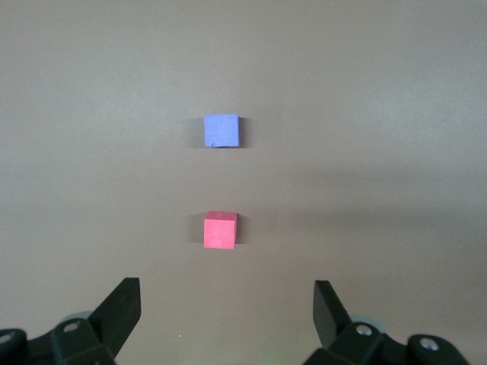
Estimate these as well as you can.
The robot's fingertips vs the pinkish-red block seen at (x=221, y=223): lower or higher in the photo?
lower
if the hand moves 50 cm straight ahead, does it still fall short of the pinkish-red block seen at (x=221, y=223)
no
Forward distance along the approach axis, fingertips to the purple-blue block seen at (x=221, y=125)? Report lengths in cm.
39.3
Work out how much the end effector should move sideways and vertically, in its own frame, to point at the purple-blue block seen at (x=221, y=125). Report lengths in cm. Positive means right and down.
-3.6, -13.9
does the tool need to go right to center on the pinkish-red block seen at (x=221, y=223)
no
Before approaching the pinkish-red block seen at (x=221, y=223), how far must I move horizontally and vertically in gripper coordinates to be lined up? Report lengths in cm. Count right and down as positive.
-3.9, 4.8
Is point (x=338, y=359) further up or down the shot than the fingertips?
down
